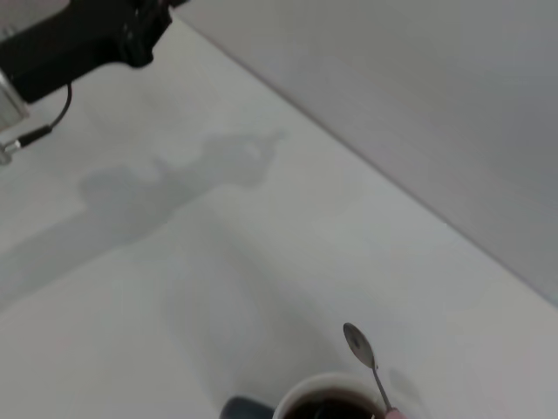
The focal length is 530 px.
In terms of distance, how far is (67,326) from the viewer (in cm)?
43.0

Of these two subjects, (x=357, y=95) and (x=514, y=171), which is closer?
(x=514, y=171)

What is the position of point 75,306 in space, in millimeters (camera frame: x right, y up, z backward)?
(-174, -80, -442)

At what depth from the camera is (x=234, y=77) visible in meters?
0.634

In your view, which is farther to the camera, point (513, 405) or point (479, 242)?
point (479, 242)

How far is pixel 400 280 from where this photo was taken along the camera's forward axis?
1.505 ft

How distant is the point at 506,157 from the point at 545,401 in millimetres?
184

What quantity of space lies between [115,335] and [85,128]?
254 mm

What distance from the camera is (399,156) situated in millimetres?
505

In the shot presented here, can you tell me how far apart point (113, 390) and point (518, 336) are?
0.318 meters

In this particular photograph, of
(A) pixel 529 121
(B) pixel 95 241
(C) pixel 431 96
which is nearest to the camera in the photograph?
(A) pixel 529 121

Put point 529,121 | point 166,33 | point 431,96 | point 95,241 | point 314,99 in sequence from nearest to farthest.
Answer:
1. point 529,121
2. point 431,96
3. point 95,241
4. point 314,99
5. point 166,33

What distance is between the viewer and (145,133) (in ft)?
1.878

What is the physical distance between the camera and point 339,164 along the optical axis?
0.546m

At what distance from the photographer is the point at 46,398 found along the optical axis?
39.5 centimetres

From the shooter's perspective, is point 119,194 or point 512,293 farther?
point 119,194

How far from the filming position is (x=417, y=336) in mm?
426

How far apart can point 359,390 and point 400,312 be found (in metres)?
0.124

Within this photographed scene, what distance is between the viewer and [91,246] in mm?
479

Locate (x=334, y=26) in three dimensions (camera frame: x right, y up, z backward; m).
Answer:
(0.044, 0.163, -0.471)

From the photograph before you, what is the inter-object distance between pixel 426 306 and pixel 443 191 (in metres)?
0.109

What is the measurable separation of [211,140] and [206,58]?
145 mm

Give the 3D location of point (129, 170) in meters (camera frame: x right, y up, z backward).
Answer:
(-0.158, 0.041, -0.538)
